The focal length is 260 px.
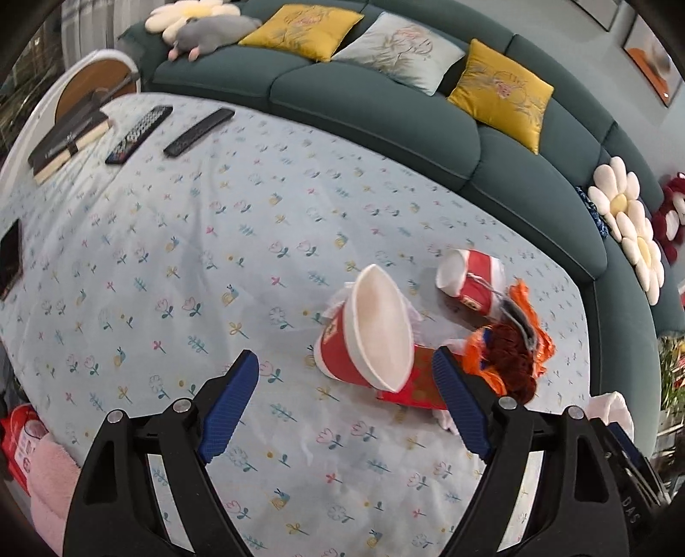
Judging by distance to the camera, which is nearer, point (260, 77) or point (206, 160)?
point (206, 160)

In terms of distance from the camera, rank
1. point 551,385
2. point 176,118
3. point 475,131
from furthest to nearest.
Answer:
1. point 475,131
2. point 176,118
3. point 551,385

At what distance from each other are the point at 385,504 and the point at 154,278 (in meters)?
0.315

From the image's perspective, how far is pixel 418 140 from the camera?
675 mm

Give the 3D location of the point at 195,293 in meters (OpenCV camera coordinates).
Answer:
(-0.144, 0.015, 0.229)

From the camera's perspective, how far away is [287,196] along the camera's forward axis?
0.315m

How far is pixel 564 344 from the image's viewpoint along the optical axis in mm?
309

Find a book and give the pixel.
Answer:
(69, 142)

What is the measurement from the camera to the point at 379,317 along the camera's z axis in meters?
0.182

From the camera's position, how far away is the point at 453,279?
10.75 inches

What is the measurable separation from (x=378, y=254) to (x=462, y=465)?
10.04 inches

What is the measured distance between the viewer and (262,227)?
284 mm

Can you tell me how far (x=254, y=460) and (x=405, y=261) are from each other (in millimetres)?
263

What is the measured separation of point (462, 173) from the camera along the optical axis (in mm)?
690

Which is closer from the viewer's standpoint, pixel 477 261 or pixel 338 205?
pixel 477 261

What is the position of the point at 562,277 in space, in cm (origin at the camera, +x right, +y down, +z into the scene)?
(43.4, -0.2, 39.1)

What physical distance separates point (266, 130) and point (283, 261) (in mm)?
263

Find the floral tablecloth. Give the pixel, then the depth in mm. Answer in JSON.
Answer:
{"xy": [171, 279], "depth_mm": 229}

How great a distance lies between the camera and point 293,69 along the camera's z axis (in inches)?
27.66
